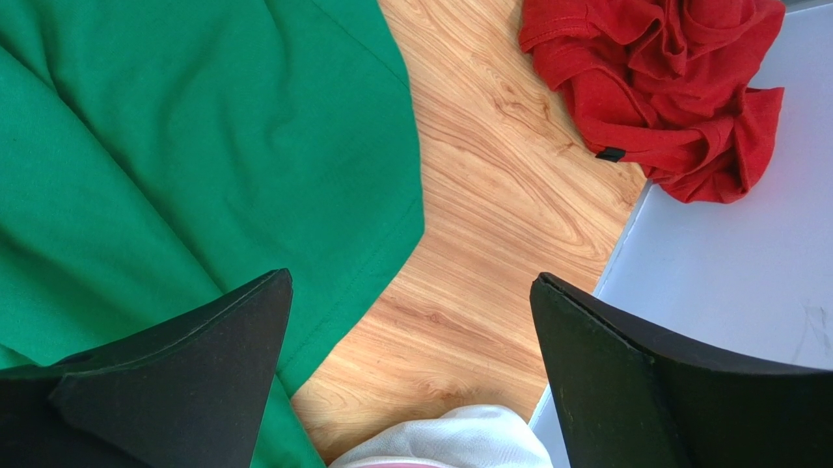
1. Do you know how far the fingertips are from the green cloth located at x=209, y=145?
6 inches.
